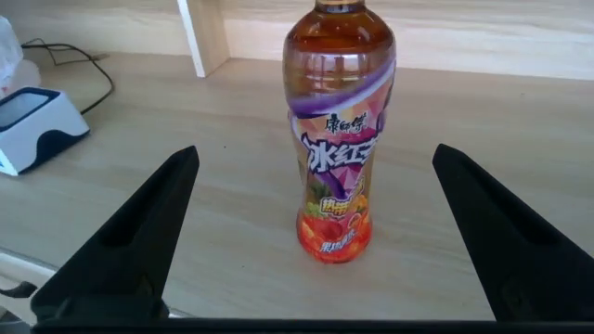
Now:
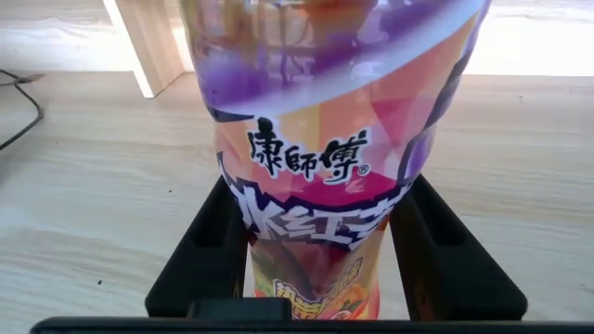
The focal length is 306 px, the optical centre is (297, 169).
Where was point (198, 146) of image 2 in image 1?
[244, 117]
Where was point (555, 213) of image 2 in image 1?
[530, 182]
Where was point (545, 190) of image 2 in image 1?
[526, 166]
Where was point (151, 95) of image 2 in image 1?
[203, 75]
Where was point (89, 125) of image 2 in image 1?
[153, 97]
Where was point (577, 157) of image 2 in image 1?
[559, 143]
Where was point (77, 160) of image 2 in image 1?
[147, 122]
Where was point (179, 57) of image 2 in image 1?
[227, 46]
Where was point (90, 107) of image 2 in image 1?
[152, 82]
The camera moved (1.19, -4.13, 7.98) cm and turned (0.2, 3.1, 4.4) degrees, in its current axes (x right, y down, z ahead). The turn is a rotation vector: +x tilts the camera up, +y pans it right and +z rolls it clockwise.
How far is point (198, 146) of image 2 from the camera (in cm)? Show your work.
In image 1: (244, 117)
Lens distortion: small
Without the rotation = (244, 117) rotated by (-0.2, -3.1, -4.4) degrees = (223, 122)
Shift in x = 223 - 198 = 25 px
Pixels from centre = 223 - 297 = -74 px
Depth = (focal length * move right - pixels from centre * move ahead) / shift = (306 * 1.19 - (-74) * 7.98) / 25 = (364.14 - (-590.52)) / 25 = 954.66 / 25 = 38.2 cm
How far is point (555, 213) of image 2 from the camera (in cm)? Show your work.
In image 1: (530, 182)
Lens distortion: small
Without the rotation = (530, 182) rotated by (-0.2, -3.1, -4.4) degrees = (505, 166)
Shift in x = 505 - 555 = -50 px
Pixels from centre = 505 - 297 = 208 px
Depth = (focal length * move right - pixels from centre * move ahead) / shift = (306 * 1.19 - 208 * 7.98) / (-50) = (364.14 - 1659.84) / (-50) = -1295.7 / (-50) = 25.9 cm
